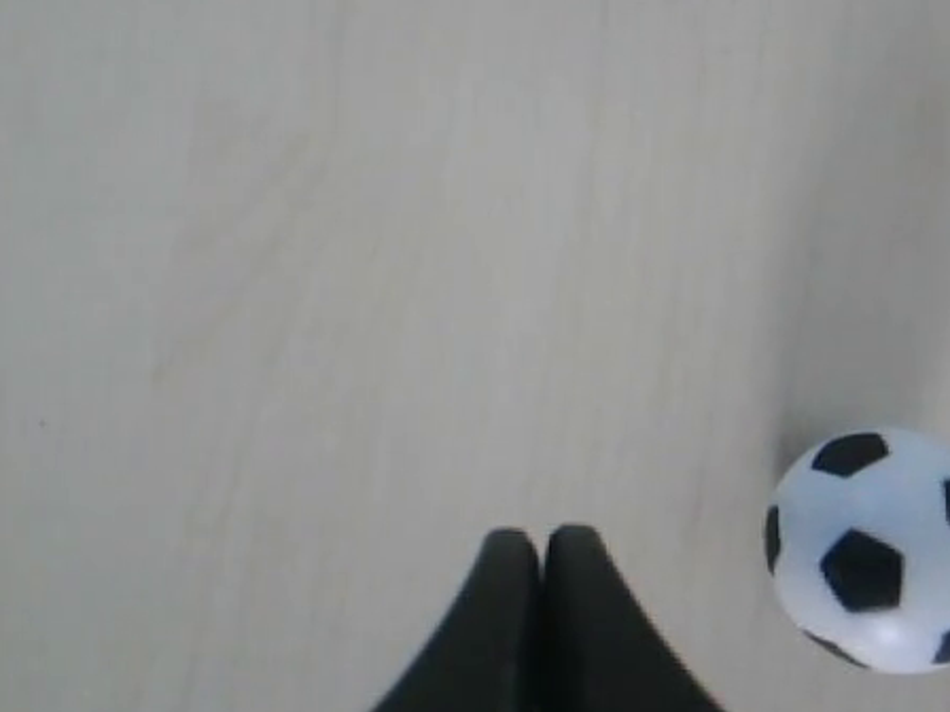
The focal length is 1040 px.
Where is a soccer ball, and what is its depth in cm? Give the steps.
Position in the image: (891, 568)
Edge pixels: (851, 435), (924, 670)
Apparent size = √((924 − 851)² + (670 − 435)²) = 246 px
Actual size ≈ 3.3 cm
Depth = focal length × actual size / apparent size = 1040 × 3.3 / 246 = 14.0 cm
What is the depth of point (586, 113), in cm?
16.1
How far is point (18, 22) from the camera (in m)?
0.143
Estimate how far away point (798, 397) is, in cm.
17.0
